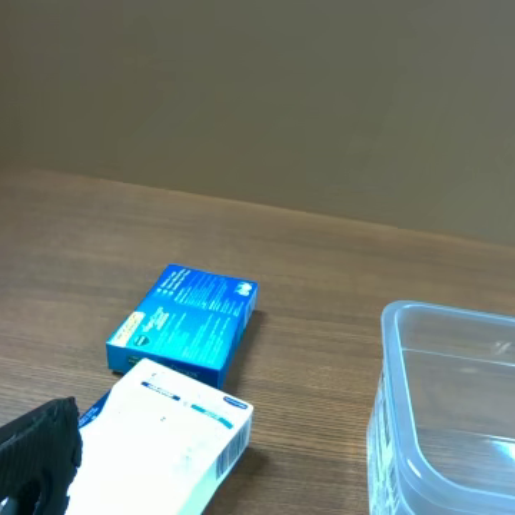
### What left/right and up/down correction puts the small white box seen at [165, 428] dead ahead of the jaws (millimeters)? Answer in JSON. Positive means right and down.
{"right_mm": -76, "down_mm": 117}

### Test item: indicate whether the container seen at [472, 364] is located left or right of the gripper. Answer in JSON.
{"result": "right"}

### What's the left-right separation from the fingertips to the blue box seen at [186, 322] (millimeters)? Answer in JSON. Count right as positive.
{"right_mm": -91}

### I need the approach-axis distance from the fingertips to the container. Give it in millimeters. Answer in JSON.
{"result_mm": 168}

